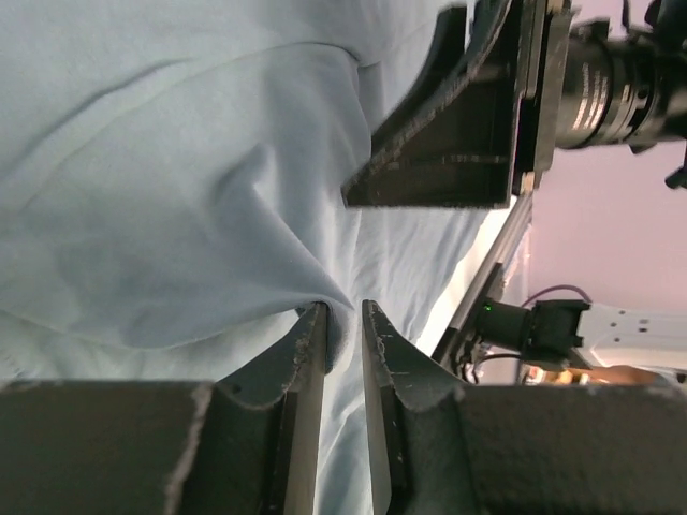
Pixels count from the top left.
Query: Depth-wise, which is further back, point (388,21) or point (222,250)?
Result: Point (388,21)
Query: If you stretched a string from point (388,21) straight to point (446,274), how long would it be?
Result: Approximately 260 mm
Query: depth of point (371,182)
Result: Approximately 205 mm
